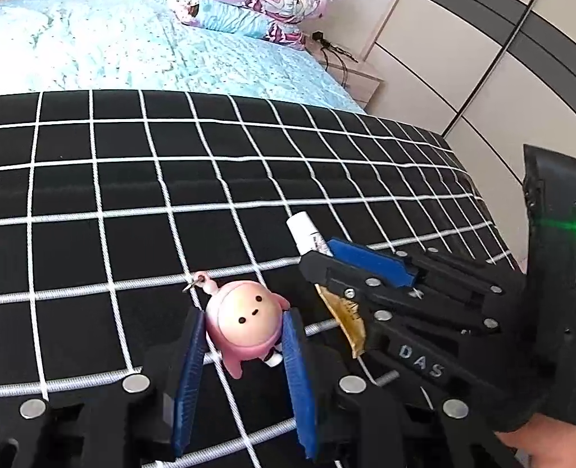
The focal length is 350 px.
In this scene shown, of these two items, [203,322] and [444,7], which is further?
[444,7]

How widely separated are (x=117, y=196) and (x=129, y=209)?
0.54 inches

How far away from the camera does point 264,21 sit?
1.277 meters

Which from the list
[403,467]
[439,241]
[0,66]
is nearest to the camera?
[403,467]

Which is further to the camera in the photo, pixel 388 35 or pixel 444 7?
pixel 388 35

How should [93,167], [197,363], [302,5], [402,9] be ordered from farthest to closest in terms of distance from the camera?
1. [402,9]
2. [302,5]
3. [93,167]
4. [197,363]

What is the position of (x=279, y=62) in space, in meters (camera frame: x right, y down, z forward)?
(-0.017, -0.678, 1.247)

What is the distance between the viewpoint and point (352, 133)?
1.350 feet

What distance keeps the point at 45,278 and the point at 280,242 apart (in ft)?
0.532

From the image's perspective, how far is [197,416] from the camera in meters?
0.157

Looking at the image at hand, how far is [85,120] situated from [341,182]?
0.799ft

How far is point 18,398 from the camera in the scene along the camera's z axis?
115 mm

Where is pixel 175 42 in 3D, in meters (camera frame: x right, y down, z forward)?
(-0.364, -0.656, 1.002)

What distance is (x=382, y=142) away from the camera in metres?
0.434

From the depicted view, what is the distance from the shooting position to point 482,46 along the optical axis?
1476 mm

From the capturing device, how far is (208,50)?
105.3cm

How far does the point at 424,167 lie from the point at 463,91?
5.265 ft

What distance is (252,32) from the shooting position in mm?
1290

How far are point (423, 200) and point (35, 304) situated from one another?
0.396 metres

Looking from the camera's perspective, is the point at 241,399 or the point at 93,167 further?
the point at 93,167

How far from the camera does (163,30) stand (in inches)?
40.92

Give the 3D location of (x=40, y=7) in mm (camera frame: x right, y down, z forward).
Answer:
(-961, -935, 894)

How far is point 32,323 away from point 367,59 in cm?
246.7
